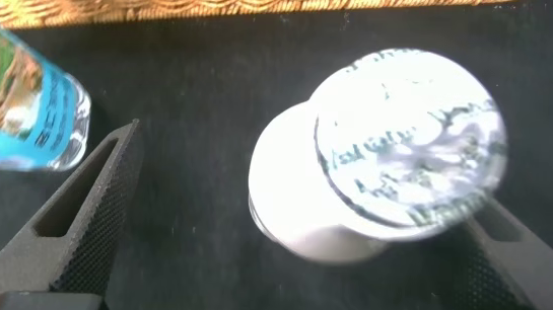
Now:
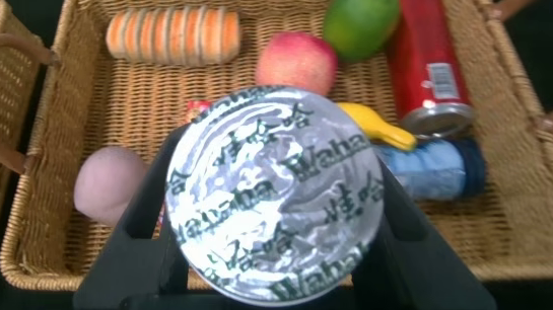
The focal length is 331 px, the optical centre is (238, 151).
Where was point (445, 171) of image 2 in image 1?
out of view
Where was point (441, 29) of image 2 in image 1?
out of view
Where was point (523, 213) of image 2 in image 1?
out of view
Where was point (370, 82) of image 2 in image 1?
out of view
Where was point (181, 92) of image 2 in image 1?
out of view
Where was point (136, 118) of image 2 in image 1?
out of view
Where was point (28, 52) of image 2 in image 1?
out of view
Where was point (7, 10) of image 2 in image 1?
out of view
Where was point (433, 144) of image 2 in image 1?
out of view
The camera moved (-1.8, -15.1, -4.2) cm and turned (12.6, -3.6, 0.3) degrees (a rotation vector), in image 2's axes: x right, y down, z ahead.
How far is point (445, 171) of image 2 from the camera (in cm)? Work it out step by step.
Same point in image 1: out of view, so can't triangulate
Depth ≈ 24.8 cm
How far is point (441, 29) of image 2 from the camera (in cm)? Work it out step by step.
Same point in image 1: out of view, so can't triangulate
Depth ≈ 28.9 cm
